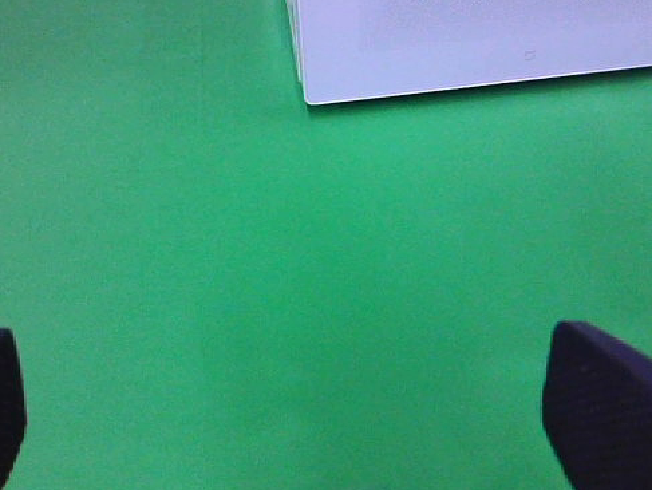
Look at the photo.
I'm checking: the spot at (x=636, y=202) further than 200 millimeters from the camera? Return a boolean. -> True
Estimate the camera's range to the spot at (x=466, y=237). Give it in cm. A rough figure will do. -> 47 centimeters
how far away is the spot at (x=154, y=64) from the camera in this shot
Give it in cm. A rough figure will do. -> 59 centimeters
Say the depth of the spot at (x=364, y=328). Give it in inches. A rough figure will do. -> 17 inches
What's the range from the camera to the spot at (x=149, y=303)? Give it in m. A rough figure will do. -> 0.44 meters
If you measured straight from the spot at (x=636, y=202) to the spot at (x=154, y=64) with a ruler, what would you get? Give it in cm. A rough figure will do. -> 41 centimeters
